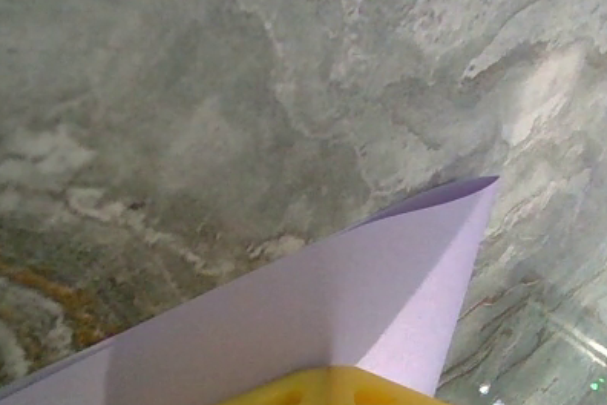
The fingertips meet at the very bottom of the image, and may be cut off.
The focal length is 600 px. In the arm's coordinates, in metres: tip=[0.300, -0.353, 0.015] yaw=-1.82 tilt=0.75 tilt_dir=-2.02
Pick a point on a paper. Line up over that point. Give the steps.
Paper: pixel (368, 296)
Going straight down, the gripper lands at: (314, 394)
Gap right in the image ~ 0.011 m
Gap up in the image ~ 0.015 m
Image right, in the arm's axes = (cos(yaw), sin(yaw)) = (cos(-1.82), sin(-1.82)) = (-0.247, -0.969)
Image up, in the arm's axes = (-sin(yaw), cos(yaw)) = (0.969, -0.247)
Move = gap right * image right + gap up * image up = 0.011 * (-0.247, -0.969) + 0.015 * (0.969, -0.247) = (0.012, -0.014) m
Target = tip + move = (0.300, -0.353) + (0.012, -0.014) = (0.312, -0.367) m
Distance to move = sqrt(0.012**2 + (-0.014)**2) = 0.018 m
Lined up to begin with (within 0.02 m)? 0.018 < 0.02, so yes
